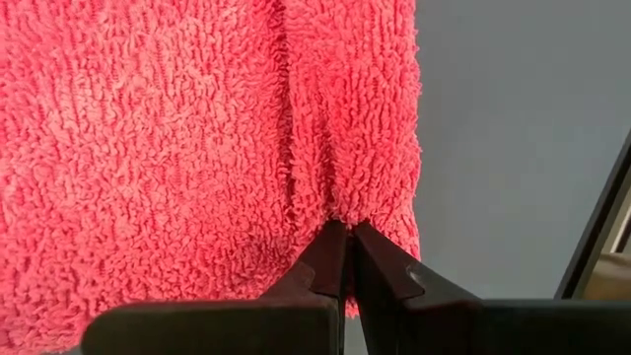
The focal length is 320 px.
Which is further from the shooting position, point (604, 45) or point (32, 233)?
point (604, 45)

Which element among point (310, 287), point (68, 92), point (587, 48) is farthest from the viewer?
point (587, 48)

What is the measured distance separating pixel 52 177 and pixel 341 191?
0.092 meters

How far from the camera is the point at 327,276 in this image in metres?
0.067

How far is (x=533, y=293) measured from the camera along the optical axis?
14.4cm

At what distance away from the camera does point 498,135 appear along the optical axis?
0.131 m

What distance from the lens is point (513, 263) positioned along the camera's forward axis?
0.139 metres

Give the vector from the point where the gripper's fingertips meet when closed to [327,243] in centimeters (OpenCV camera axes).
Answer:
(-0.8, -0.2, -2.3)

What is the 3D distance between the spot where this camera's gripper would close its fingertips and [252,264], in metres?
0.035

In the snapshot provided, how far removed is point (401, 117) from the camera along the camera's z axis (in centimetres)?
10.5

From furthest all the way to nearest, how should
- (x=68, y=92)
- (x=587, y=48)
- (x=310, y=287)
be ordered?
1. (x=587, y=48)
2. (x=68, y=92)
3. (x=310, y=287)

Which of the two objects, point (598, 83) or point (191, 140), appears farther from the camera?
point (598, 83)

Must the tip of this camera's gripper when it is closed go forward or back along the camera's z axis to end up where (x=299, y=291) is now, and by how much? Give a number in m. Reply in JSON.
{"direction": "back", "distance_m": 0.048}

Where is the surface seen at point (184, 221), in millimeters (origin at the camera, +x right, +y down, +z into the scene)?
(-46, 14, 109)

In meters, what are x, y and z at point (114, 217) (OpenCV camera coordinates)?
(-0.067, 0.012, 0.105)

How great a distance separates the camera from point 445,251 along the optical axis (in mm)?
128

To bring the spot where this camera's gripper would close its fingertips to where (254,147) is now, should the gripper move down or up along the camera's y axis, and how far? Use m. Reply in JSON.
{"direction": "up", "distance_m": 0.030}

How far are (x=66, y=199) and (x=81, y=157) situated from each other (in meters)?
0.015

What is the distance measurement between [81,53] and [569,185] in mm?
198

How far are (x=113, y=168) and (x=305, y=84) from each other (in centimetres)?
6.8

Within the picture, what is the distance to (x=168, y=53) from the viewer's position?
0.102 metres

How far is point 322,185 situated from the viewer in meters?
0.108

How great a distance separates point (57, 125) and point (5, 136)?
15mm

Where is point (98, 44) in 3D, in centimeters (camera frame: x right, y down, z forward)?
(-6.9, -4.2, 9.9)

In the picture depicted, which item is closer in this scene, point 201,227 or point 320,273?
point 320,273

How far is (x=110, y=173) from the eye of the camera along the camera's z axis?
0.103 metres

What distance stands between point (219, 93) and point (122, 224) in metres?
0.054
